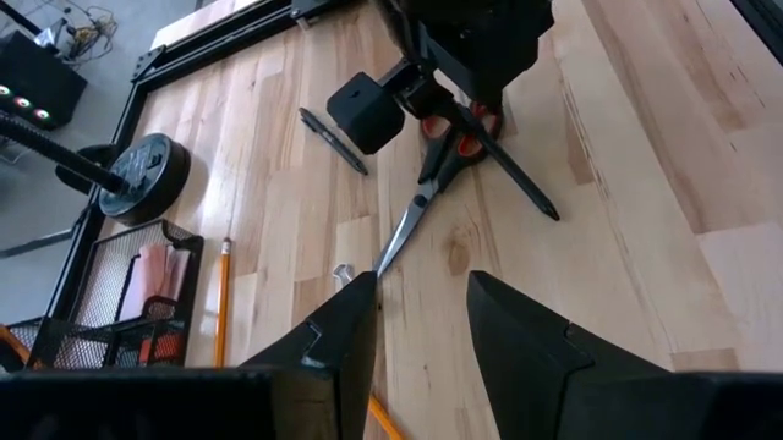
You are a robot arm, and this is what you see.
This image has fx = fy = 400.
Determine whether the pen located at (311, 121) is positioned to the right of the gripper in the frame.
No

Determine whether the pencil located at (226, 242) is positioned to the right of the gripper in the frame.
No

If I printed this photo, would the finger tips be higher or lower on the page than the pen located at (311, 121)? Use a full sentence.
In the photo, the finger tips appear lower than the pen located at (311, 121).

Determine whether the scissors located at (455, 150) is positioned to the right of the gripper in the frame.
Yes

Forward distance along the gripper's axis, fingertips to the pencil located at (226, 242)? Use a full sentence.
The forward distance from the fingertips along the gripper's pointing direction to the pencil located at (226, 242) is 28.9 centimeters.

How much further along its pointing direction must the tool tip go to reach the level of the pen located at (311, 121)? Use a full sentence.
The forward offset of the pen located at (311, 121) from the gripper's fingertips along the gripper's pointing direction is 36.2 centimeters.

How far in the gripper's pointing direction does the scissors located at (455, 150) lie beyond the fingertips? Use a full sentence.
In the pointing direction, the distance still to close between the jaws and the scissors located at (455, 150) is 25.3 centimeters.

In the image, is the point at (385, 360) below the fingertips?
Yes.

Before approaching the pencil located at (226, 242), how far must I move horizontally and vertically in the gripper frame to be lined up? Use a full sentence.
The sideways and vertical offset from the gripper's axis to the pencil located at (226, 242) is 18.8 centimeters left and 10.6 centimeters down.

